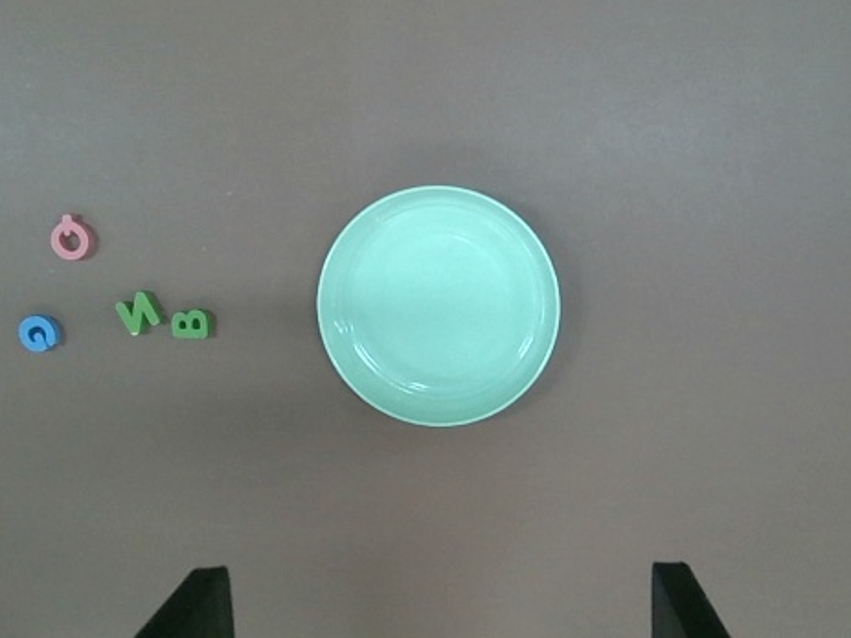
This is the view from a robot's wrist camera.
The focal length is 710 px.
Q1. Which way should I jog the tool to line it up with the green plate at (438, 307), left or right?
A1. Left

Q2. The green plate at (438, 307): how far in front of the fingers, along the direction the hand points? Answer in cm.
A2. 44.4cm

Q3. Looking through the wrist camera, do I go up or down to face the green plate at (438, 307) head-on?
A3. Up

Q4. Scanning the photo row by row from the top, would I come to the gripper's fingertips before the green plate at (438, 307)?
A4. No

